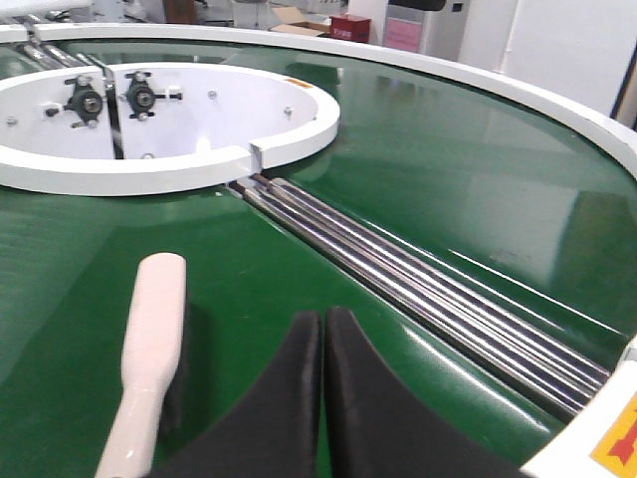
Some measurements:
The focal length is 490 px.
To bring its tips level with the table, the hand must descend 0.214 m.
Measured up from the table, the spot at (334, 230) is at 0.000 m.
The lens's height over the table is 0.298 m.
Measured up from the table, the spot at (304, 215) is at 0.000 m.
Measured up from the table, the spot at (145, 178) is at 0.030 m.
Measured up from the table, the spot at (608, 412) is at 0.058 m.
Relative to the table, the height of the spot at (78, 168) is 0.040 m.
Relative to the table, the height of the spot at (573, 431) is 0.056 m.
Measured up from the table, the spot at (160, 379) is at 0.061 m.
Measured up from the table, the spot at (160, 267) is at 0.057 m.
